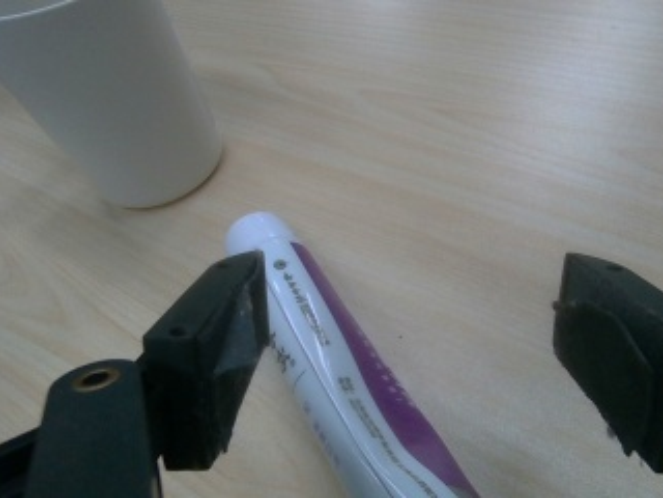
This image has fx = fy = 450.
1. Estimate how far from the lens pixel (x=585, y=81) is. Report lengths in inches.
9 in from the camera.
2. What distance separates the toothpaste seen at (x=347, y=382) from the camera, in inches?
I'd estimate 5 in.
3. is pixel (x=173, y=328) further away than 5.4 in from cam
Nope
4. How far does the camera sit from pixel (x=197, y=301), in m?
The camera is 0.08 m from pixel (x=197, y=301).
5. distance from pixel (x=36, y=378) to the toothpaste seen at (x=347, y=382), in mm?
About 135 mm, straight-line.
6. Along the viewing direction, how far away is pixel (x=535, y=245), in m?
The camera is 0.18 m from pixel (x=535, y=245).
